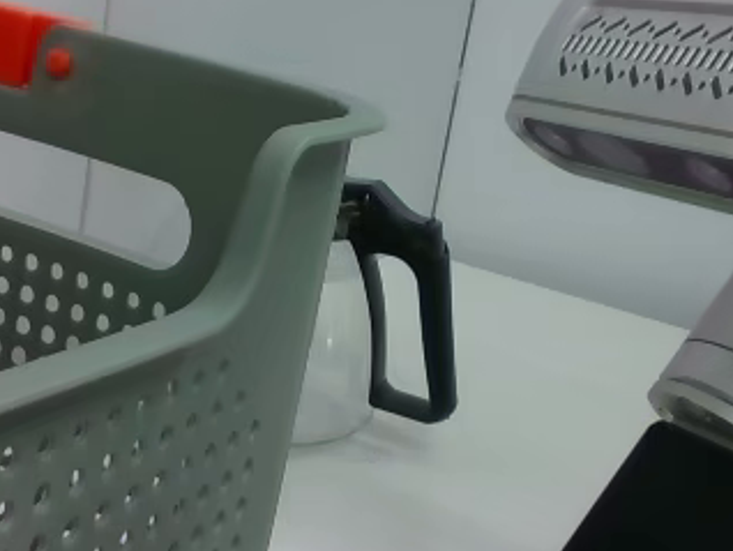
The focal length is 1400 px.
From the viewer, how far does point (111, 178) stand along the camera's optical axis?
686mm

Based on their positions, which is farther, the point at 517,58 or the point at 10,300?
the point at 517,58

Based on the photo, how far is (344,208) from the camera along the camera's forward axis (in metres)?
0.608

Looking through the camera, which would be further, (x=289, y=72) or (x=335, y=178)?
(x=289, y=72)

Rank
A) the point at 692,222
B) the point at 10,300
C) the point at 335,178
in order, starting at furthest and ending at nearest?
1. the point at 692,222
2. the point at 10,300
3. the point at 335,178

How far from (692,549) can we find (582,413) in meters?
0.424

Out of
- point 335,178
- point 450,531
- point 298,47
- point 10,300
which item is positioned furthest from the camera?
point 298,47

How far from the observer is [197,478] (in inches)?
12.19

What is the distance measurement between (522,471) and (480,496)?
43 mm

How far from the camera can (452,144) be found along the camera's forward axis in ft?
3.315

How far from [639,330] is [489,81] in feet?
0.689

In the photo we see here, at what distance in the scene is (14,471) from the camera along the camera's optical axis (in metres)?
0.245

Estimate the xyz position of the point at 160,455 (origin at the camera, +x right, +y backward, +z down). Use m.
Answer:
(-0.043, -0.290, 0.037)

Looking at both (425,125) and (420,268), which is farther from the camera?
(425,125)

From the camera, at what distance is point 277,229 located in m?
0.298

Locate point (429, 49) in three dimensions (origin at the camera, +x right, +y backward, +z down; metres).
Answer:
(0.043, -0.961, -0.155)

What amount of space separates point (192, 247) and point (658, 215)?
616 mm

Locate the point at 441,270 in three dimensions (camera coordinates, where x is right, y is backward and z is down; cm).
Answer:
(3.2, -60.6, -0.2)

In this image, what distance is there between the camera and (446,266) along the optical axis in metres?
0.608

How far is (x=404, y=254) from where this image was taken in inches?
23.90

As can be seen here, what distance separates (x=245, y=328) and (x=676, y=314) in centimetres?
70.2

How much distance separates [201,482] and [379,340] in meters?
0.324

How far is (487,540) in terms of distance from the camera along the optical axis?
57.1 cm
